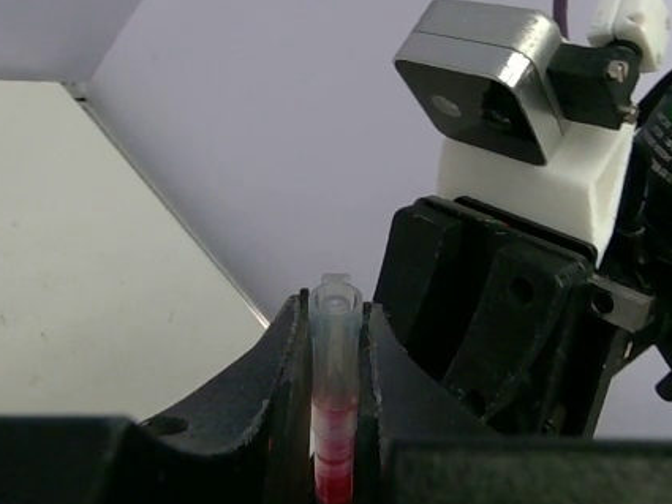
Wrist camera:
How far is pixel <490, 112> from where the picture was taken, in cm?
Depth: 16.5 cm.
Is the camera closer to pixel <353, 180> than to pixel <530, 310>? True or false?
false
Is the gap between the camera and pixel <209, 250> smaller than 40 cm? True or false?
false
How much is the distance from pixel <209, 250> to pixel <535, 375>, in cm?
It comes to 71.7 cm.
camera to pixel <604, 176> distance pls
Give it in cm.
Maybe 16.6 cm.
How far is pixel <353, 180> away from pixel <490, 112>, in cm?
Approximately 62.1 cm.
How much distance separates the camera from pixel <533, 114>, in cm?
15.6 cm, roughly.
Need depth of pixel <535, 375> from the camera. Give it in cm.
Pixel <535, 375> sits about 16.7 cm away.
